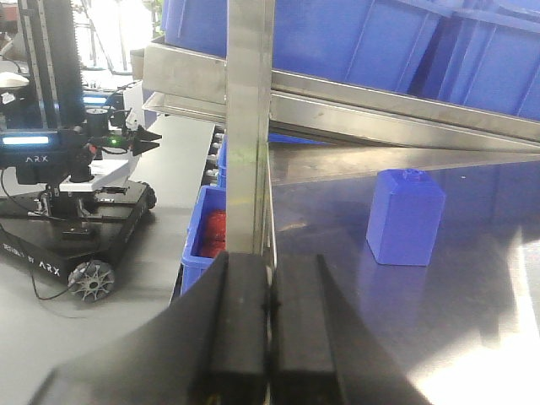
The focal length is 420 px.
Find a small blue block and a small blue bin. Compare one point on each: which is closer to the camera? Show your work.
Small blue block: at (407, 206), depth ≈ 33.8 cm
Small blue bin: at (369, 42), depth ≈ 71.3 cm
Compare the depths: 33.8 < 71.3
Closer: small blue block
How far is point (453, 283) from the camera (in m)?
0.344
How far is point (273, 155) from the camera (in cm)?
60.0
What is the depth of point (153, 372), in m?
0.063
